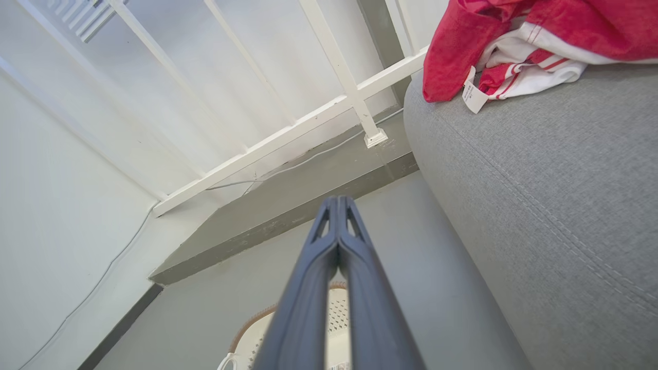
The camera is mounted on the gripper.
distance from the point at x=238, y=19 to the point at x=209, y=147? (in centimeters) Round it. Leave out the unit.
51
How much is the distance from the point at x=441, y=255 to the point at x=84, y=329? (in centimeters) Round it. Leave out the unit.
123
Given the point at x=272, y=214 and the point at x=209, y=147, return the one closer to the camera.
point at x=272, y=214
What distance separates the point at x=598, y=147 from the camera? (in centimeters) Round it. Leave out the unit.
18
distance from camera to the point at x=238, y=19? (in centimeters) Round it. Leave out the unit.
82
